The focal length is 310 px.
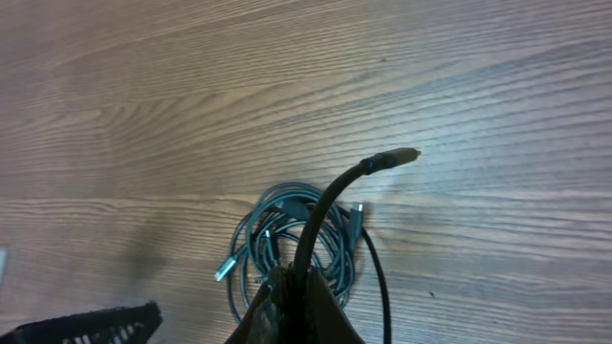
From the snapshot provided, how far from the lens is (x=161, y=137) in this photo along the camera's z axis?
15.09 inches

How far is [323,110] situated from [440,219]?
0.495 ft

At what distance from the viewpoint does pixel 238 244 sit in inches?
13.13

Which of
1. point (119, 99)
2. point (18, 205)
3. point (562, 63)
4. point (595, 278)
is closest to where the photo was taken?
point (595, 278)

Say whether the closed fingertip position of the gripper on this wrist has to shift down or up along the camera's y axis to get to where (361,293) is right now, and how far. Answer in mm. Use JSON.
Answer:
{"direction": "down", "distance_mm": 79}

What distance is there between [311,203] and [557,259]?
0.676 ft

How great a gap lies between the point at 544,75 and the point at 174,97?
38.3 centimetres

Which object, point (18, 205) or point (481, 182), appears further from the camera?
point (18, 205)

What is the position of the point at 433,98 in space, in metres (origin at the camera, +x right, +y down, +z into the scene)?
(0.119, -0.066, 0.283)

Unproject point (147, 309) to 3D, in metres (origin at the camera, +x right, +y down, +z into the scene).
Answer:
(-0.113, 0.101, 0.224)

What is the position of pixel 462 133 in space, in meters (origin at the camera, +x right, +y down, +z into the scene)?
(0.140, -0.033, 0.272)

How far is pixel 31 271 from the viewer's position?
0.435m

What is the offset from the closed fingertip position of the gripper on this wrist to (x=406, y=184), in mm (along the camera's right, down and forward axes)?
(94, -22, 188)

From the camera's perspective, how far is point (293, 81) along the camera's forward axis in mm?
332

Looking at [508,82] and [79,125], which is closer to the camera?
[508,82]

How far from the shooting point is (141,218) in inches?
14.95

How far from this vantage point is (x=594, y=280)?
23.1 cm

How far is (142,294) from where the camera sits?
0.367 m

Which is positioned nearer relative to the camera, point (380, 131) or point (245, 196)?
point (380, 131)

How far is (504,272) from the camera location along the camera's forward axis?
25.0 cm

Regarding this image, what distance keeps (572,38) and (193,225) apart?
399 mm

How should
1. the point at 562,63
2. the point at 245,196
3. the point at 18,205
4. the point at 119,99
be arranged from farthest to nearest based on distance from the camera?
the point at 18,205
the point at 119,99
the point at 245,196
the point at 562,63

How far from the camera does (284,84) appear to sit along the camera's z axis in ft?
1.098

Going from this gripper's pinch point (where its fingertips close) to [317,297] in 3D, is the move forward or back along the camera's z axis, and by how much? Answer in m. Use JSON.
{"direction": "back", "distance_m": 0.023}

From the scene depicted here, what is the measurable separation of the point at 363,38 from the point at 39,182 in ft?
1.615

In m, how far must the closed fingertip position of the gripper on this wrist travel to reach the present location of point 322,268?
0.214

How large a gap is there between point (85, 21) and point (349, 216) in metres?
0.481
